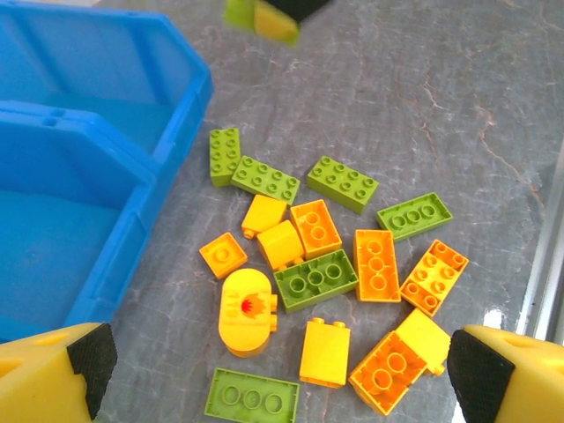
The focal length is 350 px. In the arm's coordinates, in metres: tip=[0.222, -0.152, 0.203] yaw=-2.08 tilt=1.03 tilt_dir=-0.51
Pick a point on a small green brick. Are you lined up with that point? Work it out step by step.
Small green brick: pixel (256, 176)
Where the gripper would land if lowered straight down: (284, 400)
Offset right in the picture ≈ -0.026 m
Offset up in the picture ≈ 0.192 m
Picture right, in the arm's axes = (cos(yaw), sin(yaw)) = (cos(-2.08), sin(-2.08)) = (-0.487, -0.873)
Picture up, in the arm's axes = (-sin(yaw), cos(yaw)) = (0.873, -0.487)
Move = offset right * picture right + offset up * picture up = -0.026 * (-0.487, -0.873) + 0.192 * (0.873, -0.487) = (0.180, -0.071) m
Goal = tip + move = (0.222, -0.152) + (0.180, -0.071) = (0.402, -0.223) m
Distance to move = sqrt(0.180^2 + (-0.071)^2) = 0.193 m
Lined up (within 0.02 m)? 0.193 >= 0.02, so no
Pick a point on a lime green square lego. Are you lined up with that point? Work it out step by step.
Lime green square lego: pixel (421, 213)
Where the gripper would land if lowered straight down: (284, 400)
Offset right in the picture ≈ 0.133 m
Offset up in the picture ≈ 0.156 m
Picture right, in the arm's axes = (cos(yaw), sin(yaw)) = (cos(-2.08), sin(-2.08)) = (-0.487, -0.873)
Picture up, in the arm's axes = (-sin(yaw), cos(yaw)) = (0.873, -0.487)
Move = offset right * picture right + offset up * picture up = 0.133 * (-0.487, -0.873) + 0.156 * (0.873, -0.487) = (0.071, -0.192) m
Goal = tip + move = (0.222, -0.152) + (0.071, -0.192) = (0.293, -0.344) m
Distance to move = sqrt(0.071^2 + (-0.192)^2) = 0.205 m
Lined up (within 0.02 m)? 0.205 >= 0.02, so no
